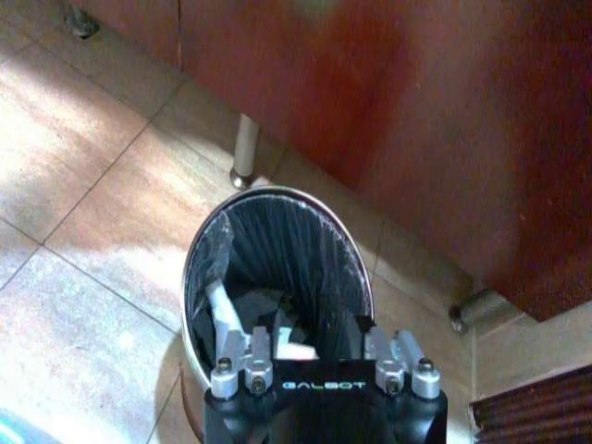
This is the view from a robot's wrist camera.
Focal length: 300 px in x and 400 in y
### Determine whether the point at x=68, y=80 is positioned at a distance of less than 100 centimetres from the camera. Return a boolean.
True

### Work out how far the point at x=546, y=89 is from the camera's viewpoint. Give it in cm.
33.3 centimetres

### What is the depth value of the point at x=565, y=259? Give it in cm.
44.9 centimetres

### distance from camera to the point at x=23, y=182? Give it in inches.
22.3 inches

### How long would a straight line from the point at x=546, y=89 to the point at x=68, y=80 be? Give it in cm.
88.0 centimetres

